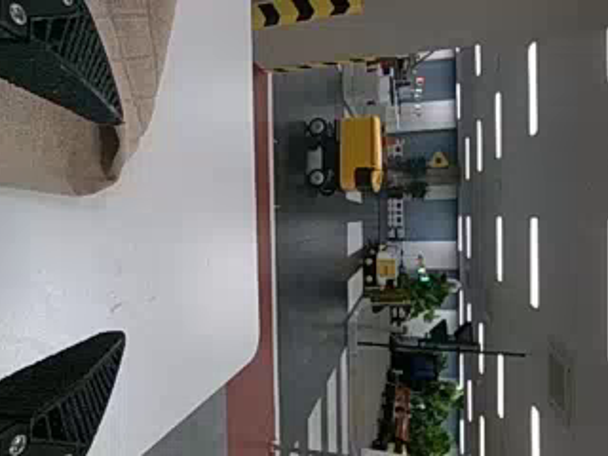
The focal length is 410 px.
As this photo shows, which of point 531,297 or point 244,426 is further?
point 531,297

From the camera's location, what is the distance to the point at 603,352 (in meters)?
3.899

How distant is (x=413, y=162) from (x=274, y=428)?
35.569ft

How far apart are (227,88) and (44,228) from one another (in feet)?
1.119

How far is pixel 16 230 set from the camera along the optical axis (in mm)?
250

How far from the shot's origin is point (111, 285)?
1.080ft

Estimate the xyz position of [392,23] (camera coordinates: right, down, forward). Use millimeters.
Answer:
(494, -1149, 2324)

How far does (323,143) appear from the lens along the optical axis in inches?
171.00

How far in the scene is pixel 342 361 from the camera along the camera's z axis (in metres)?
6.048

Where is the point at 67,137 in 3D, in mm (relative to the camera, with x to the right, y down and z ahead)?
(-167, -64, 282)

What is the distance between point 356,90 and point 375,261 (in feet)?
12.734

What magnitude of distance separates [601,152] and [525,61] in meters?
3.358

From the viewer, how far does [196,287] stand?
0.461 meters

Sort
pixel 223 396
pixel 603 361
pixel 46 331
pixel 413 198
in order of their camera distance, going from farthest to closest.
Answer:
pixel 413 198 → pixel 603 361 → pixel 223 396 → pixel 46 331

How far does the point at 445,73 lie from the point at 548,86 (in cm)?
770.1

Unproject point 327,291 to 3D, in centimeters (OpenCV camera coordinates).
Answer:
(29.2, 80.3, 523.7)

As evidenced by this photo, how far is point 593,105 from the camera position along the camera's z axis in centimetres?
401.7

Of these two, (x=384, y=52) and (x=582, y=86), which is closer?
(x=384, y=52)

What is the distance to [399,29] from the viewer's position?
2.382 metres

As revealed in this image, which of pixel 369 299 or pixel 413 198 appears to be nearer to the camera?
pixel 369 299

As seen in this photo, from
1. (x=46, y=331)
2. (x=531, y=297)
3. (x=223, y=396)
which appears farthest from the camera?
(x=531, y=297)

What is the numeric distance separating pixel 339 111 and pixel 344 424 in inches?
181.80

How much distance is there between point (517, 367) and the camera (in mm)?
6925
